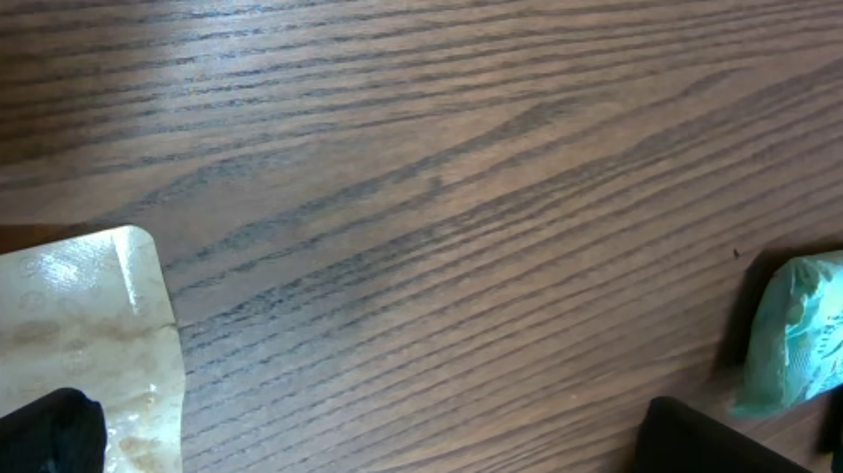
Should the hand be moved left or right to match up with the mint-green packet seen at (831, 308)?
Should be right.
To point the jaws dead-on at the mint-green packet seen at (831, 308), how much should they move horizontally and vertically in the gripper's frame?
Move the gripper 195 millimetres to the right and 58 millimetres down.
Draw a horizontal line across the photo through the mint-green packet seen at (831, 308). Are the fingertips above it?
No.
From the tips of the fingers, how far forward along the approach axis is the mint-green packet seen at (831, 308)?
The mint-green packet seen at (831, 308): 119 millimetres.
